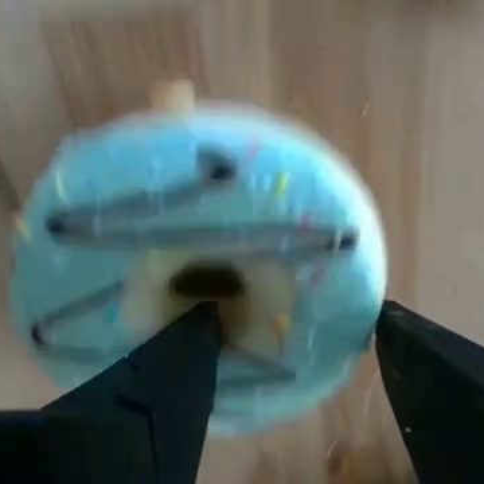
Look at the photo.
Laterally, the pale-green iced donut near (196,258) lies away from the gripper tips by 2.4 centimetres to the left.
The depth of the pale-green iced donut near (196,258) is 9.0 centimetres.
